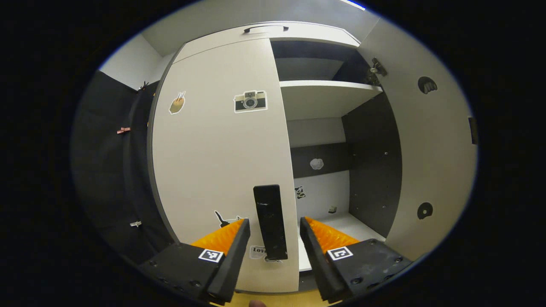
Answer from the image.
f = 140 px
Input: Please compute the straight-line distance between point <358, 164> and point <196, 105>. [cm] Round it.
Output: 49
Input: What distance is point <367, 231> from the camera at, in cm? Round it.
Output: 29
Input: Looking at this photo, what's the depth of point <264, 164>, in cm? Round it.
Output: 19
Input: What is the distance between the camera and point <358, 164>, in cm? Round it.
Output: 40
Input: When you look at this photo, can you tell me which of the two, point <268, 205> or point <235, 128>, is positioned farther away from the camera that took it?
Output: point <235, 128>
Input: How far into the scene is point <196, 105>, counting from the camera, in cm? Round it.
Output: 19
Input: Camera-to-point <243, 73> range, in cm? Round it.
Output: 19
